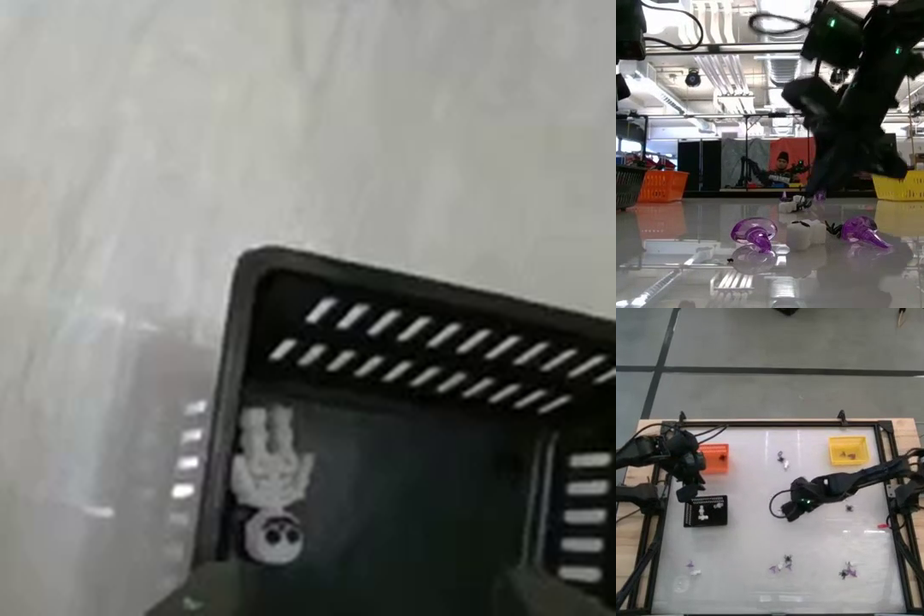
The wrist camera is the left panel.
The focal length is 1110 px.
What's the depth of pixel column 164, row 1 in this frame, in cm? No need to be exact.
27 cm

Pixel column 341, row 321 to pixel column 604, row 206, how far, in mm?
105 mm

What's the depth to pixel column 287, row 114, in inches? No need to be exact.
11 in

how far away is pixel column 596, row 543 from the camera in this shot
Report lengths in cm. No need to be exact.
26 cm

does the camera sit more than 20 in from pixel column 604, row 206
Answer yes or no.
No

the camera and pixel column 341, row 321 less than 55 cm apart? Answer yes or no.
Yes

